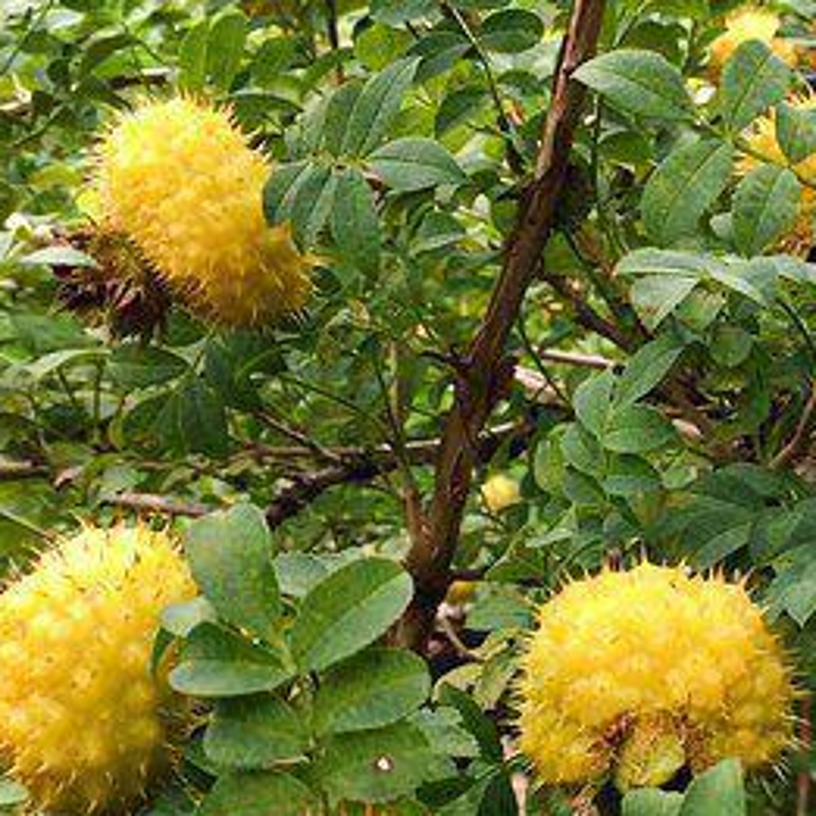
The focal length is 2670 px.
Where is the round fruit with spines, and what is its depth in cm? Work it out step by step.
Location: (651, 680)
Edge pixels: (517, 689), (789, 670)
Span in the image = √((789 − 517)² + (689 − 670)²) = 273 px
True span ≈ 3.7 cm
Depth = focal length × true span ÷ span in the image = 2670 × 3.7 ÷ 273 = 36.2 cm
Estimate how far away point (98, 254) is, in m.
0.420
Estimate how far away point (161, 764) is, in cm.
35.9
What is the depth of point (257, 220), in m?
0.409
